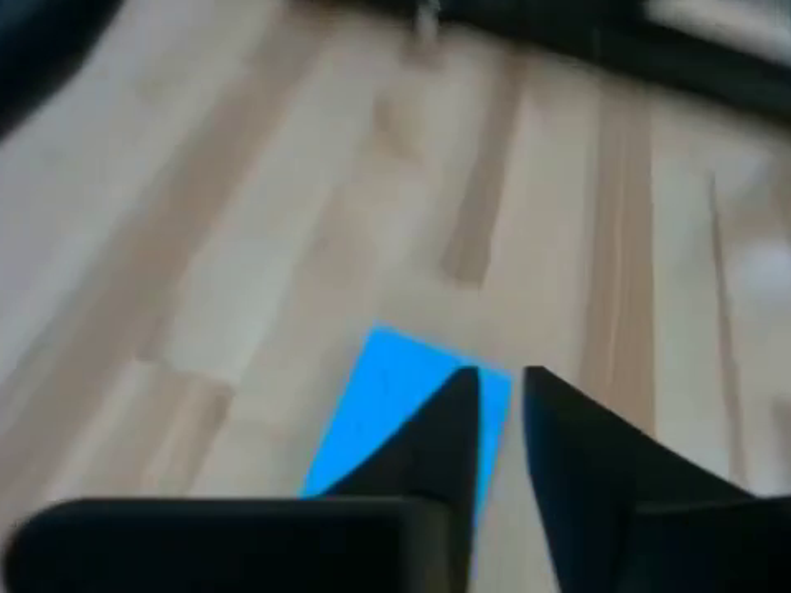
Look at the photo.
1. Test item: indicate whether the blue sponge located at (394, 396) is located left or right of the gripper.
Left
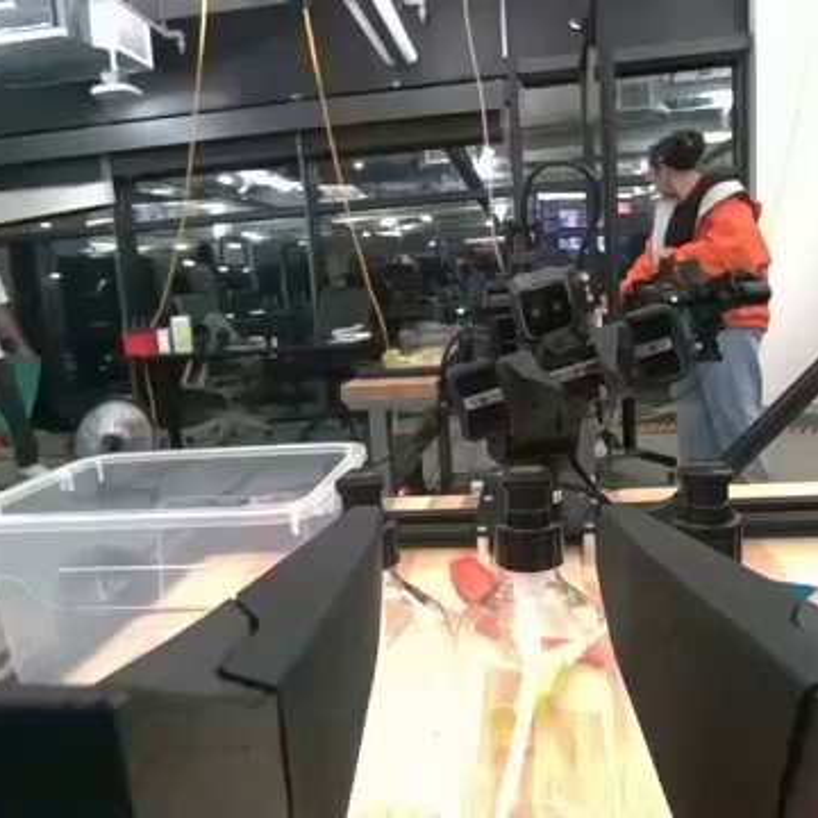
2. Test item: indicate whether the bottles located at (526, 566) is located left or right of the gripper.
Right
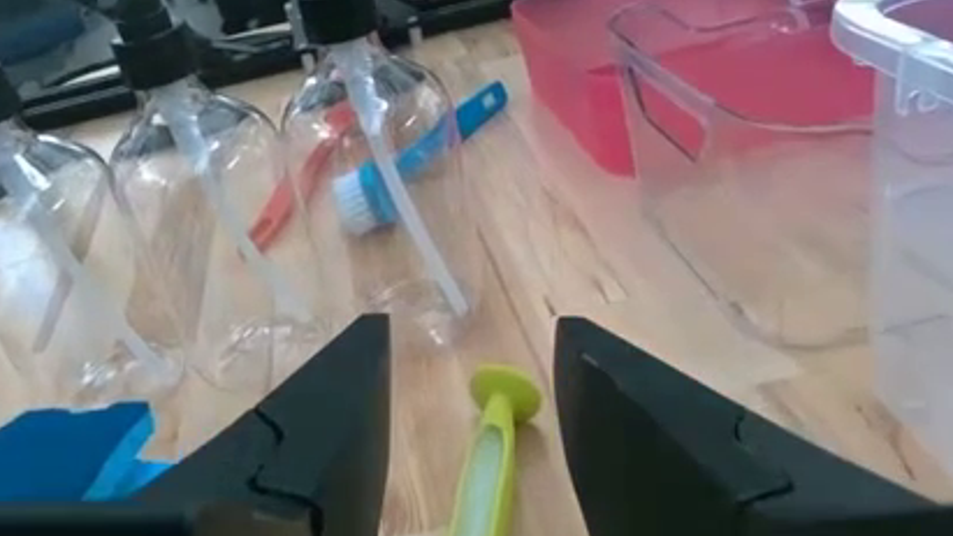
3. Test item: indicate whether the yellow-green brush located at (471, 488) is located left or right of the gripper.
Right
